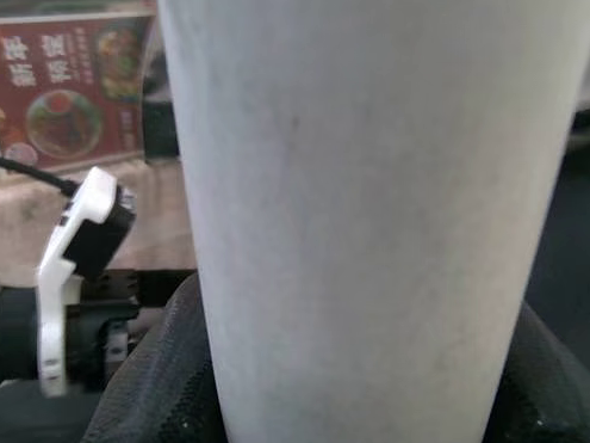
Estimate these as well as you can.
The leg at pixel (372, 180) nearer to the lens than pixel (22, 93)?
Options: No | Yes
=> Yes
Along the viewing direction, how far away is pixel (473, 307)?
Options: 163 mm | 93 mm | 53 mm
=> 53 mm
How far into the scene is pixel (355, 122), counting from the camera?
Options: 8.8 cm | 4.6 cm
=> 4.6 cm
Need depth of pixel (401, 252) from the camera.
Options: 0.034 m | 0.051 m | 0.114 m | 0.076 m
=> 0.051 m
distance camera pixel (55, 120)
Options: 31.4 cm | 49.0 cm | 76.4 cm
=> 49.0 cm
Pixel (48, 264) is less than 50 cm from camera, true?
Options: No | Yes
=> Yes
